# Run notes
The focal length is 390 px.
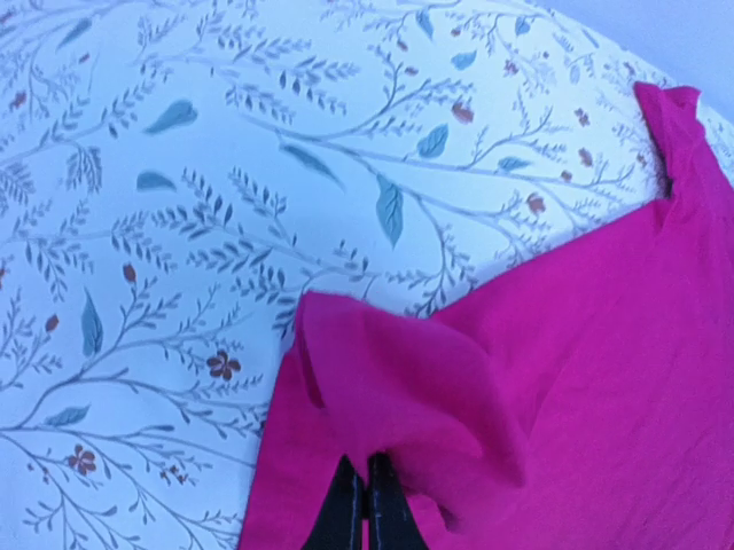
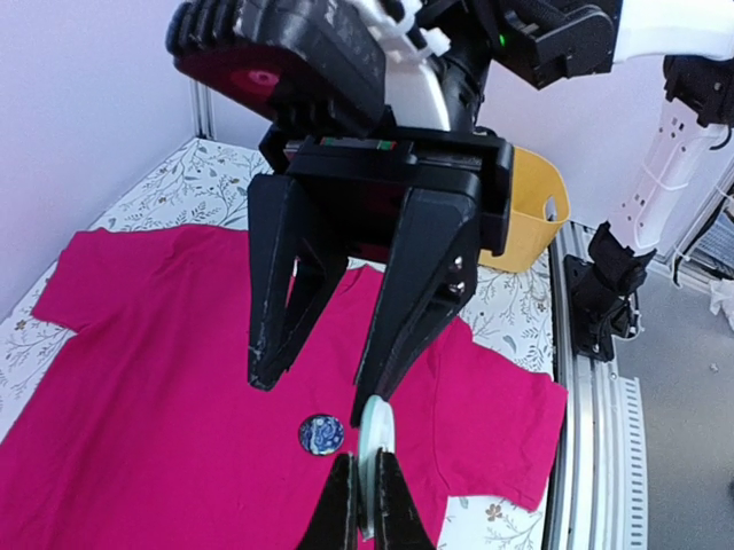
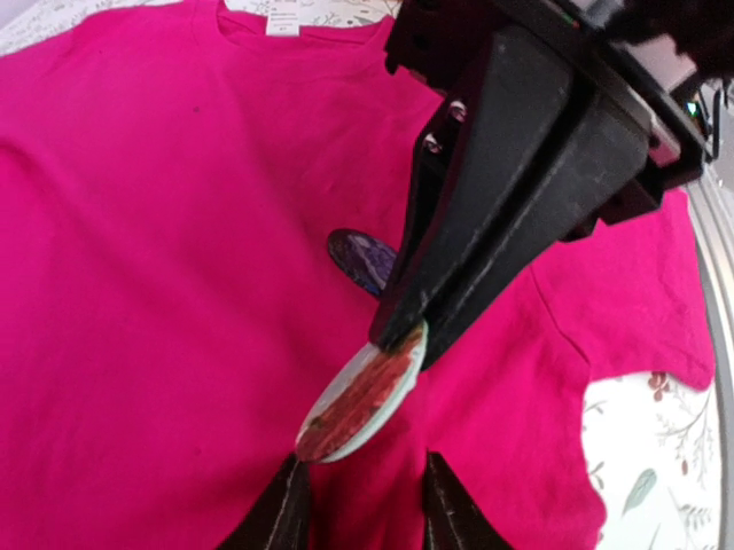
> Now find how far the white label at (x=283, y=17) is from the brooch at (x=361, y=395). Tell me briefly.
Around 31.4 cm, point to point.
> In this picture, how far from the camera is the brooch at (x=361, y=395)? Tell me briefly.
I'd say 8.0 cm.
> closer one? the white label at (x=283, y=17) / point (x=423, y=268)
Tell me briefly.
Point (x=423, y=268) is nearer the lens.
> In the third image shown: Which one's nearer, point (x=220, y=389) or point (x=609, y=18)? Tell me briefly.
Point (x=609, y=18) is closest.
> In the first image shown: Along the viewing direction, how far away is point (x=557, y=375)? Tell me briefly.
20.3 cm from the camera.
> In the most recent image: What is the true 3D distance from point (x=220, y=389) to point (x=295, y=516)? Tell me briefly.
Around 6.9 cm.
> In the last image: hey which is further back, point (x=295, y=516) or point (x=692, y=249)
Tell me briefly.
Point (x=692, y=249), by depth.
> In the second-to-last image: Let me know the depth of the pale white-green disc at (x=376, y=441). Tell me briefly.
Approximately 9.2 cm.
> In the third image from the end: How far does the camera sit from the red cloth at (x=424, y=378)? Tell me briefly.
Looks like 14.9 cm.
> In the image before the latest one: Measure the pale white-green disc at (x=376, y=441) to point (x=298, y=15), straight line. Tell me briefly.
It comes to 9.7 cm.
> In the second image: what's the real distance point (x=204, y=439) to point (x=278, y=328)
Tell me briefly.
approx 27.6 cm
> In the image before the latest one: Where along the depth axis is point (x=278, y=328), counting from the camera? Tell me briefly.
13.9 cm.
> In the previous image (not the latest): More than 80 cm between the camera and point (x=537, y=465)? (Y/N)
N
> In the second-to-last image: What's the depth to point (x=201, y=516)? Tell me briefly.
28.6 cm from the camera.
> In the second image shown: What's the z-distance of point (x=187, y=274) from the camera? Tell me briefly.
Its depth is about 47.2 cm.
